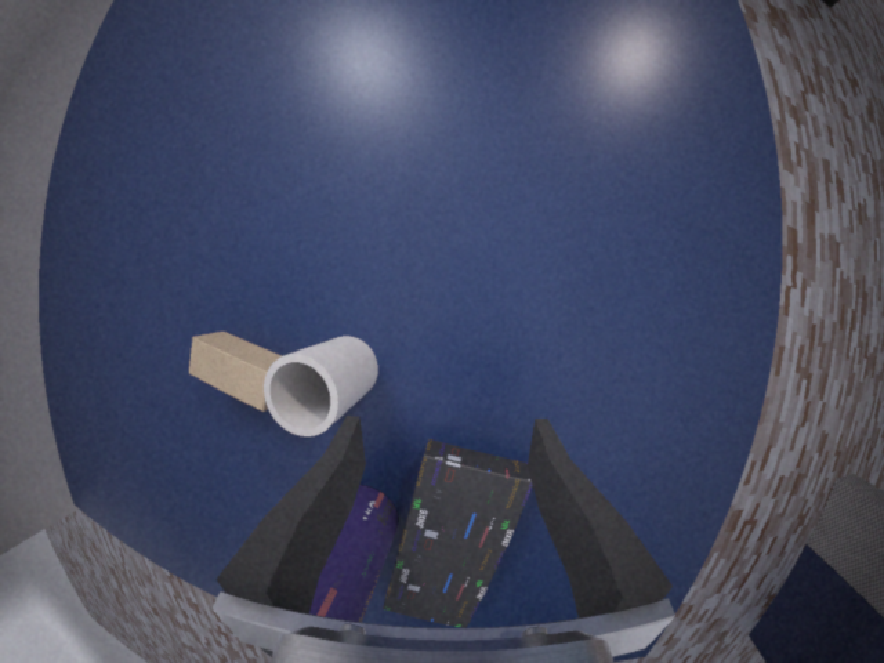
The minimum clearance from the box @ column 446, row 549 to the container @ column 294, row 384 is 5.1 centimetres.
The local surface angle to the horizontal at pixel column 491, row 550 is 0 deg.
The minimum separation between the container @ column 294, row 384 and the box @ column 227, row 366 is 1.8 centimetres.
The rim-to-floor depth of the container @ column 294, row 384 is 6.6 centimetres.
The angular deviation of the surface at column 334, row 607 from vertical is 0 deg.
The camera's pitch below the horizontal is 81 deg.
